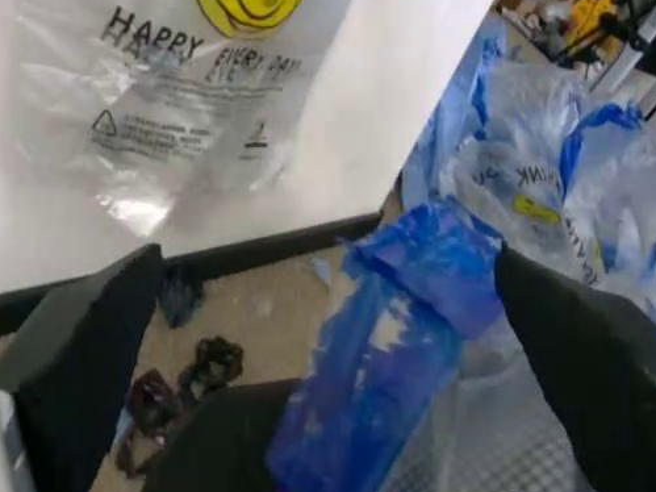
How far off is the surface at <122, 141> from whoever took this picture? ~33.8 cm
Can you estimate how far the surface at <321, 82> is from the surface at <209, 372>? ~32.5 cm
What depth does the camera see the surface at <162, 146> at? ~36.1 cm
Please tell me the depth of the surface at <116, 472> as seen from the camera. ~43.9 cm
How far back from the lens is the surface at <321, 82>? ~56.4 cm
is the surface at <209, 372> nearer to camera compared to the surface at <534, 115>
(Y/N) Y
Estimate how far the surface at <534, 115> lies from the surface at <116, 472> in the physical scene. ~107.1 cm
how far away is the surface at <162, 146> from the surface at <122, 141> ~3.3 cm
